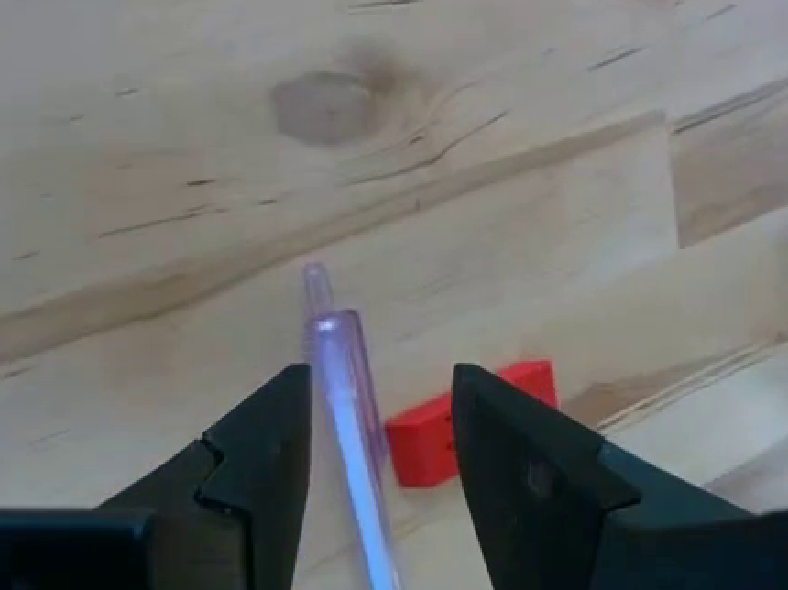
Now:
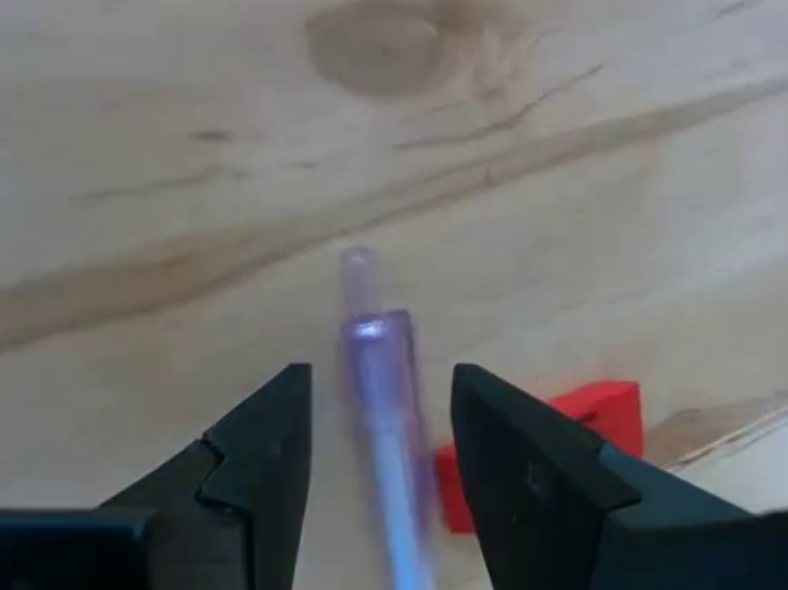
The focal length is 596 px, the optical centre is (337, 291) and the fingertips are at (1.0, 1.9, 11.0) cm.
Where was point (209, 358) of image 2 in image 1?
[201, 353]
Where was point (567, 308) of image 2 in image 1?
[489, 303]
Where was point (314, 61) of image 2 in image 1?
[273, 122]
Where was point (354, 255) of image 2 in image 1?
[312, 269]
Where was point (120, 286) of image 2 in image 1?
[128, 300]
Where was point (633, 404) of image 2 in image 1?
[547, 377]
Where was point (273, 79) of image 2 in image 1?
[242, 138]
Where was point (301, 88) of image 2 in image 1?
[264, 143]
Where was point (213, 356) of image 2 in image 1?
[204, 351]
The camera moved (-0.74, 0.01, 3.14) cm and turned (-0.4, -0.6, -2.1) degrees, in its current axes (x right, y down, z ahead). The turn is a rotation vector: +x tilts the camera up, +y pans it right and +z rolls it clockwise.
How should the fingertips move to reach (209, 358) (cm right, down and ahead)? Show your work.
Same point in image 1: (201, 353)
Lens distortion: small
Corrected for the turn = (201, 353) rotated by (0.4, 0.6, 2.1) degrees = (206, 344)
Disparity in y = 344 - 358 = -14 px
Pixels from centre = 344 - 291 = 53 px
Depth = (focal length * move down - pixels from centre * move ahead) / disparity = (596 * 0.01 - 53 * 3.14) / (-14) = (5.96 - 166.42) / (-14) = -160.46 / (-14) = 11.5 cm
Right of the camera = (x - centre x) * depth / focal length = (209 - 337) * 11.5 / 596 = -2.5 cm
Down from the camera = (y - centre y) * depth / focal length = (358 - 291) * 11.5 / 596 = 1.3 cm
From the fingertips = (right, down, depth) - fingertips = (-2.5, 1.3, 11.5) - (1.0, 1.9, 11.0) = (-3.5, -0.6, 0.5) cm
Is that point where the fingertips would close? maybe
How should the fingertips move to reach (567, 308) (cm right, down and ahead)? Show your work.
Same point in image 1: (489, 303)
Lens distortion: small
Corrected for the turn = (489, 303) rotated by (0.4, 0.6, 2.1) degrees = (495, 305)
Disparity in x = 495 - 567 = -72 px
Pixels from centre = 495 - 337 = 158 px
Depth = (focal length * move right - pixels from centre * move ahead) / disparity = (596 * (-0.74) - 158 * 3.14) / (-72) = (-441.04 - 496.12) / (-72) = -937.16 / (-72) = 13.0 cm
Right of the camera = (x - centre x) * depth / focal length = (567 - 337) * 13.0 / 596 = 5.0 cm
Down from the camera = (y - centre y) * depth / focal length = (308 - 291) * 13.0 / 596 = 0.4 cm
From the fingertips = (right, down, depth) - fingertips = (5.0, 0.4, 13.0) - (1.0, 1.9, 11.0) = (4.0, -1.5, 2.0) cm
Is that point where the fingertips would close? no
